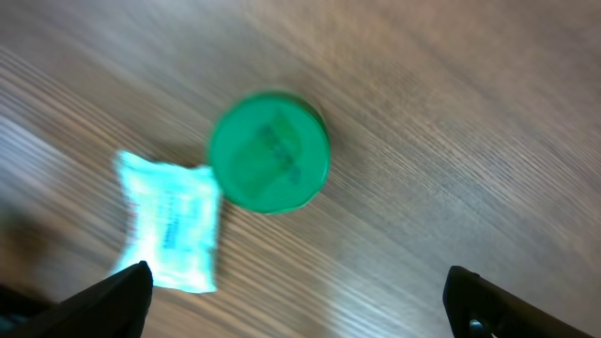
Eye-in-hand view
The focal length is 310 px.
Q1. Operator question: is the wipes pack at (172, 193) on the right of the gripper? (yes/no)
A1. No.

Q2. Forward distance along the tool axis, fingertips to the wipes pack? (in m)
A2. Roughly 0.126 m.

